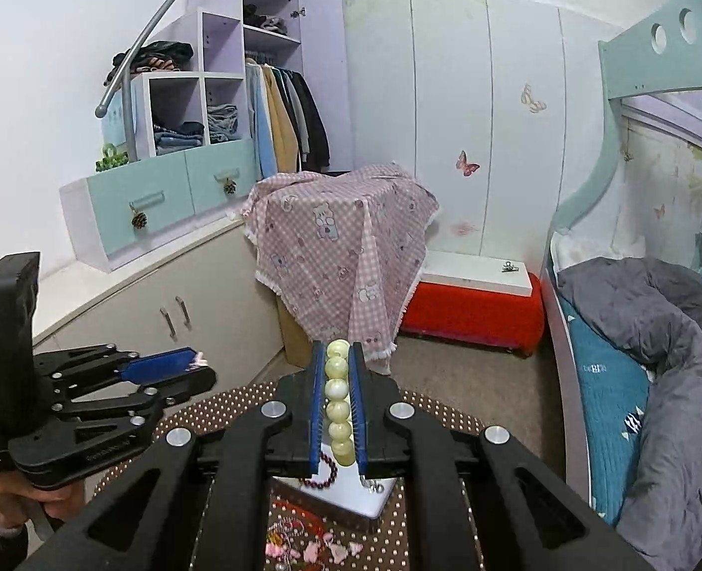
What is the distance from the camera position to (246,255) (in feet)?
3.66

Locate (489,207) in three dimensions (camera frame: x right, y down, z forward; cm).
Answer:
(72.6, -39.7, 146.0)

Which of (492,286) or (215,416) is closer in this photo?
(215,416)

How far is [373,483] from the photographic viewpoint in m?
0.30

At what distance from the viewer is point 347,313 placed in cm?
111.8

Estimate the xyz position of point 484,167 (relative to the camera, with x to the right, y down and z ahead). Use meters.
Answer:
(0.681, -0.584, 1.374)

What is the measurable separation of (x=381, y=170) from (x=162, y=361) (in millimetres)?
1397

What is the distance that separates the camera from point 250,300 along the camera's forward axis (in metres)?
1.18

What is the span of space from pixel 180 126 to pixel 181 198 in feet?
1.01

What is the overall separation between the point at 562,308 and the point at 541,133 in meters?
0.84

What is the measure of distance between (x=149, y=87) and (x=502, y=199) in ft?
5.36

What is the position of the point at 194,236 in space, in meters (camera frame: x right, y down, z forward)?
(-0.517, -0.161, 0.920)

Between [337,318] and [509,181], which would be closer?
[337,318]

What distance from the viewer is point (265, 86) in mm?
1069

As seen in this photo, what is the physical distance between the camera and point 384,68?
129.9 centimetres

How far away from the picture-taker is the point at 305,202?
1.03 metres

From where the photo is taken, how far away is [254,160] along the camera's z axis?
1162mm

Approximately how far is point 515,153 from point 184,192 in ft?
4.84

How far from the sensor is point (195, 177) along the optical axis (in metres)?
0.93

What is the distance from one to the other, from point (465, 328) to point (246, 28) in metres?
1.72

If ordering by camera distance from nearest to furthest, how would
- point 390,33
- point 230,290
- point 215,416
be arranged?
point 215,416 → point 230,290 → point 390,33

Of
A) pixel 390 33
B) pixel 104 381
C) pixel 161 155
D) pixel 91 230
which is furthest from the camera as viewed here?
pixel 390 33

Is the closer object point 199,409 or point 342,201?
point 199,409
